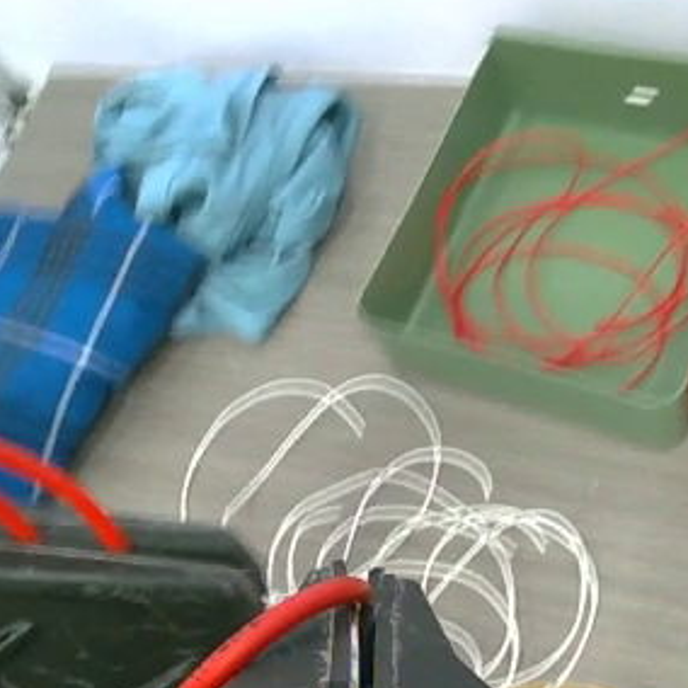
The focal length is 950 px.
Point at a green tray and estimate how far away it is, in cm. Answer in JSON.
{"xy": [623, 100], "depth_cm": 54.8}
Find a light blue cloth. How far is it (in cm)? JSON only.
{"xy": [231, 158], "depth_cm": 57.5}
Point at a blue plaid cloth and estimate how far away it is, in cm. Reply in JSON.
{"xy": [1, 323], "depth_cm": 58.8}
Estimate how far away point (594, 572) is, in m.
0.482
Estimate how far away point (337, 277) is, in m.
0.602
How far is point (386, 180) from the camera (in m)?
0.618
